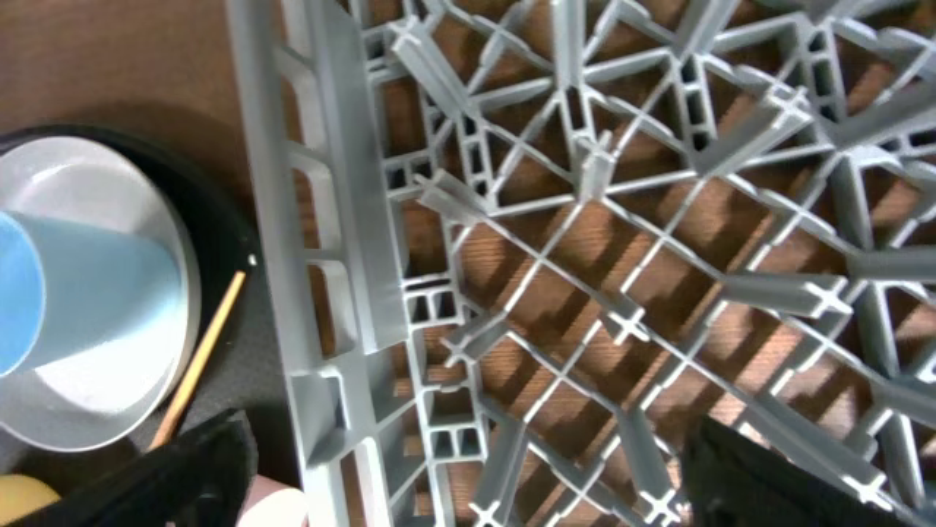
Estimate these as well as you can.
Facing the lens head-on, would the thin wooden chopstick located at x=190, y=381 be off to your right or left?
Answer: right
Could a small leftward step, from the camera's view, help line the gripper up with the light-blue cup located at x=89, y=277?
Answer: yes
